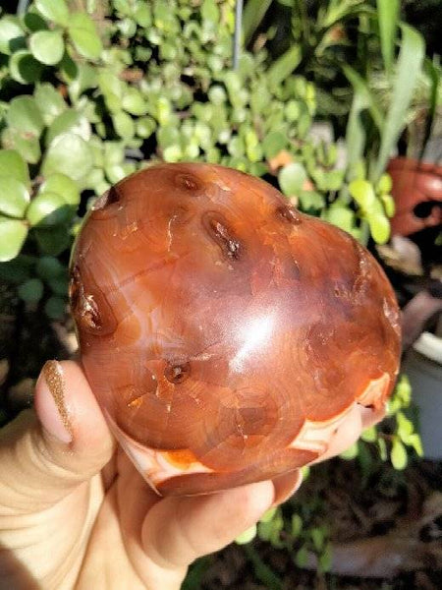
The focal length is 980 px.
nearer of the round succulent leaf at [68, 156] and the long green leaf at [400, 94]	The round succulent leaf.
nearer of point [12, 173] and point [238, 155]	Point [12, 173].
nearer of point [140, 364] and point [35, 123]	Point [140, 364].
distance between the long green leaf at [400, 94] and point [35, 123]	236 mm.
